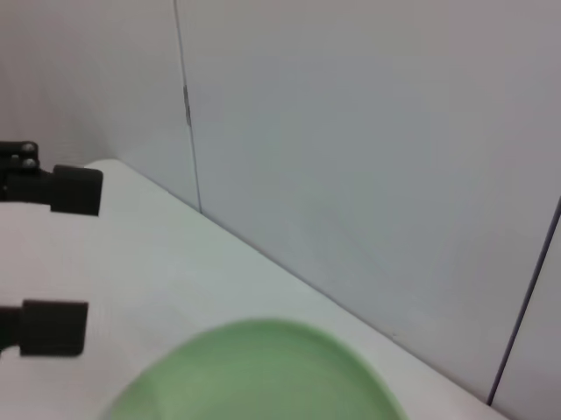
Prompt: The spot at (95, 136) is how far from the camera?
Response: About 32.1 inches

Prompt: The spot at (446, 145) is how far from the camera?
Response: About 14.8 inches

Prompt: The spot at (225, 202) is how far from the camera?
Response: About 24.8 inches

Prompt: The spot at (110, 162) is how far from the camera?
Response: About 31.1 inches

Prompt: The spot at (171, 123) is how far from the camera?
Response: About 25.3 inches

